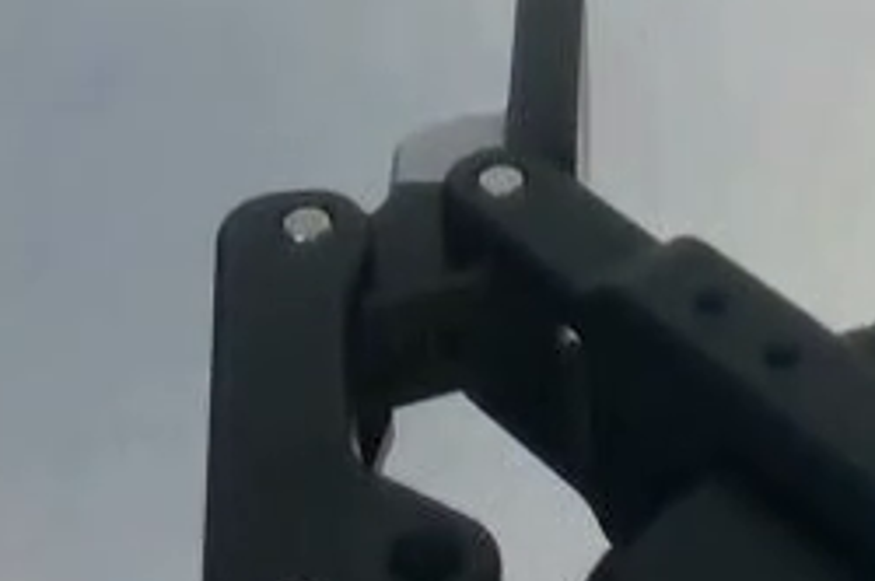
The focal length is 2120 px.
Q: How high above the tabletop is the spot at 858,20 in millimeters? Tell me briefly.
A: Its height is 0 millimetres.
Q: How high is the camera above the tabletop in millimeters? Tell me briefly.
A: The camera is at 354 millimetres.
